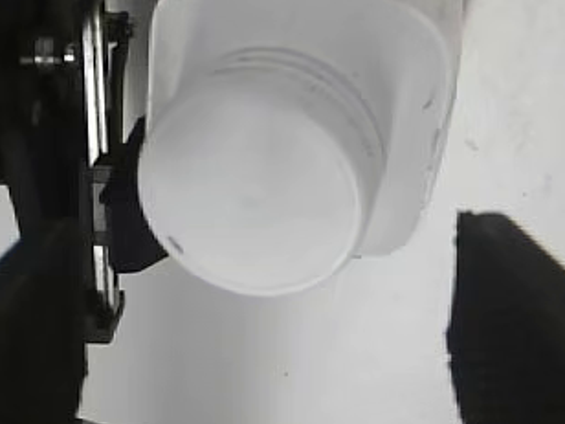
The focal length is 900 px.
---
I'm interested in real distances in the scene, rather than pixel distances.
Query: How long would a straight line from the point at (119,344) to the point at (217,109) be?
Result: 21.5 cm
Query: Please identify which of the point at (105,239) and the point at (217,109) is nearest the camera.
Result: the point at (217,109)
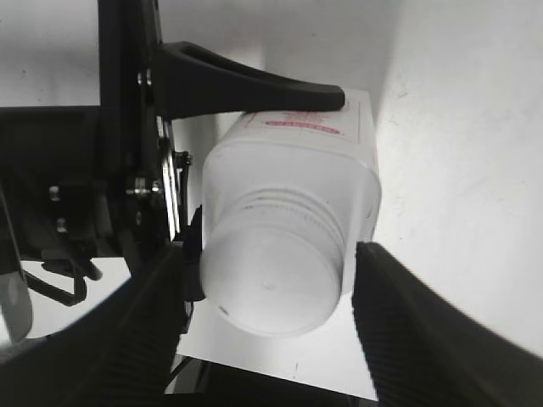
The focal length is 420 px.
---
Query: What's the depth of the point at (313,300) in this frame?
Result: 11.5 cm
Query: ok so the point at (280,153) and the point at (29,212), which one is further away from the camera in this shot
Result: the point at (29,212)
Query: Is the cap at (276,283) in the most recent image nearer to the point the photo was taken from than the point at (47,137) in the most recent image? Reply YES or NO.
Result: YES
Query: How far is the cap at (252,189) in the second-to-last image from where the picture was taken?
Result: 15.3 cm
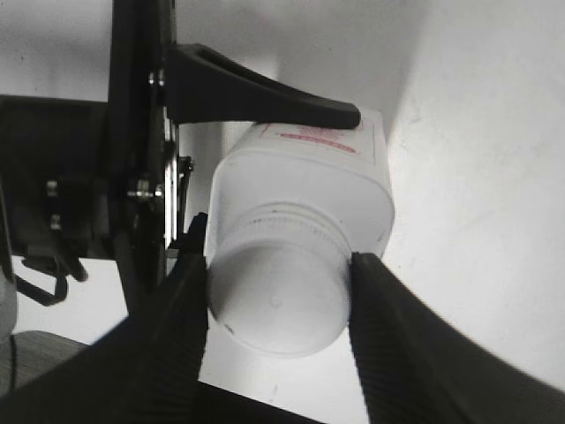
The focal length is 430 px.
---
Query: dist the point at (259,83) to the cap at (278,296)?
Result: 8.3 cm
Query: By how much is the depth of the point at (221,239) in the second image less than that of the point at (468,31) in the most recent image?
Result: 7.1 cm
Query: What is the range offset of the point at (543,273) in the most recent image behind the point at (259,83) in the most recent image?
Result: 6.4 cm
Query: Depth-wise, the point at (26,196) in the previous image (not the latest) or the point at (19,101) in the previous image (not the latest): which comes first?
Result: the point at (26,196) in the previous image (not the latest)
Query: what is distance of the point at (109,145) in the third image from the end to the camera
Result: 24.4 cm
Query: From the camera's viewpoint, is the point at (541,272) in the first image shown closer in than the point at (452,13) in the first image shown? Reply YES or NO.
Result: YES
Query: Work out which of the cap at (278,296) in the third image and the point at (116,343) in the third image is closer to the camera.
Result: the point at (116,343) in the third image
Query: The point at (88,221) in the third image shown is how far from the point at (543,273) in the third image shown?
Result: 21.8 cm
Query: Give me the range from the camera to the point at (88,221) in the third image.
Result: 15.2 cm
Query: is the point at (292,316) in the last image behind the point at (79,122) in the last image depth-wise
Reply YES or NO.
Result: NO
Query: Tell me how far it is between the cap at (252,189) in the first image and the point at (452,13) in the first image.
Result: 6.9 cm
